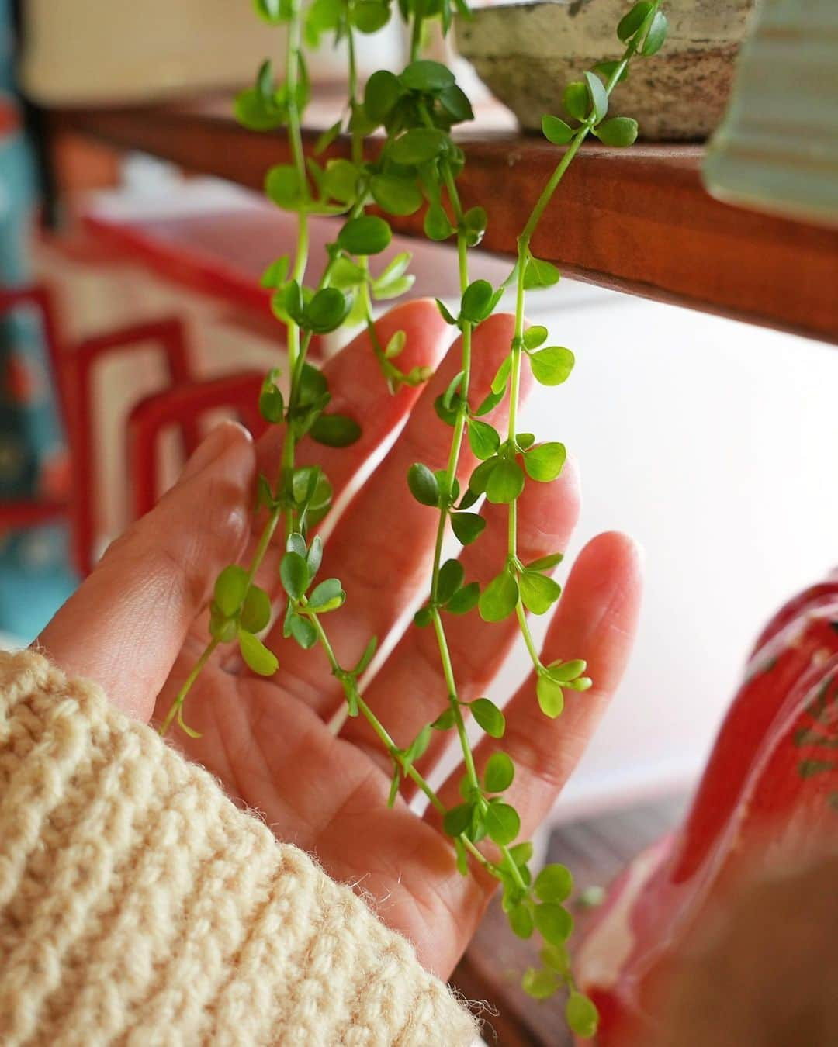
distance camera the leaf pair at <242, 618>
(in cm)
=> Approx. 29.6 cm.
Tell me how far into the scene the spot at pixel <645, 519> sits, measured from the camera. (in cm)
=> Approx. 39.8 cm.
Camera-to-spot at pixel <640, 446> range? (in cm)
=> Approx. 39.0 cm.
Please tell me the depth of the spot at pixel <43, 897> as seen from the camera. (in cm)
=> Approx. 27.0 cm.
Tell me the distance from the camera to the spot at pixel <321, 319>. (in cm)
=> Approx. 28.6 cm.
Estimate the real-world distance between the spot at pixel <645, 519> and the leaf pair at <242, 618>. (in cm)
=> Approx. 13.6 cm.
